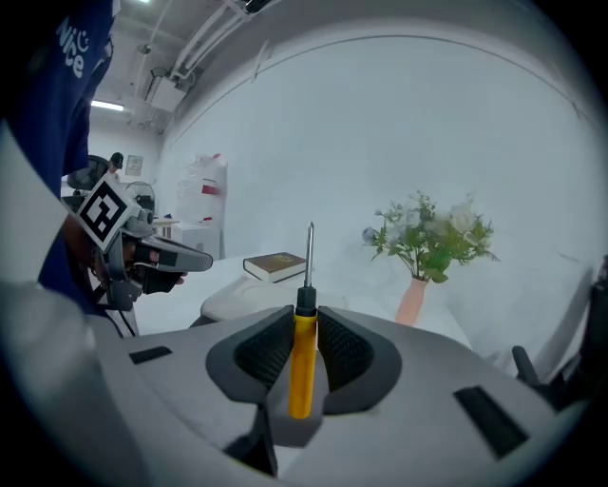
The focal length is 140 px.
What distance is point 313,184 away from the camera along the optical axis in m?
0.619

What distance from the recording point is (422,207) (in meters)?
0.268

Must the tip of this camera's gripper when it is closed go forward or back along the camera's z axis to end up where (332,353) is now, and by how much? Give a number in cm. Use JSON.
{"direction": "back", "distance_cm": 2.5}

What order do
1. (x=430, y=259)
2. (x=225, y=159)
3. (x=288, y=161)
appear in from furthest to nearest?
1. (x=225, y=159)
2. (x=288, y=161)
3. (x=430, y=259)

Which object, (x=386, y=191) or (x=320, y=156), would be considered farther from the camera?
(x=320, y=156)

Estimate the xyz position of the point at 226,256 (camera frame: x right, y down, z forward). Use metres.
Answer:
(-0.585, 0.123, 0.983)

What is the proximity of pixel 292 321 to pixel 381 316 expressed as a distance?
0.368 m

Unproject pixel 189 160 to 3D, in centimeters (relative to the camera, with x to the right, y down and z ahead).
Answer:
(-81.0, -55.5, 76.5)

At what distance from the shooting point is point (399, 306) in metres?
0.332

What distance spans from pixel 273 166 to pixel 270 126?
0.283m

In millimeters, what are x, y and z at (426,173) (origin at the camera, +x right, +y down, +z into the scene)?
(435, -239, 401)

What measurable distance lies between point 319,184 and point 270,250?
0.429 m

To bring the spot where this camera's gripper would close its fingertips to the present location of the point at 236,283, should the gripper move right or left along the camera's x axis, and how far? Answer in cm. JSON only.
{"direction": "left", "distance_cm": 14.0}

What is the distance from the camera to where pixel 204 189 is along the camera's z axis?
84.0cm

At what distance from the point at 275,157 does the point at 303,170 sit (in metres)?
0.207

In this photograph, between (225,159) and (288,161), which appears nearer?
(288,161)

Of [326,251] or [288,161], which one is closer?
[326,251]

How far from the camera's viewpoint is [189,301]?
289 millimetres

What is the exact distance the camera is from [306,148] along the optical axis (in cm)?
62.1

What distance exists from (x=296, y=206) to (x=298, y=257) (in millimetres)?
237

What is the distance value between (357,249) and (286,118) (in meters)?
0.794

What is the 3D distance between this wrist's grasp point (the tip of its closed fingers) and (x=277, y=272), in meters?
0.386

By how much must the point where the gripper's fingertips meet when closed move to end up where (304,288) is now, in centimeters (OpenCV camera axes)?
(0.6, -1.5, 0.2)

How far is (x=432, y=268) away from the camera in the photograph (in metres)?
0.254

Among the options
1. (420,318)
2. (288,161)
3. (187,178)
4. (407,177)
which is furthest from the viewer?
(187,178)

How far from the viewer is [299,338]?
10.0 cm

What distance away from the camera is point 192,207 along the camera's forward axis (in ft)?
2.720
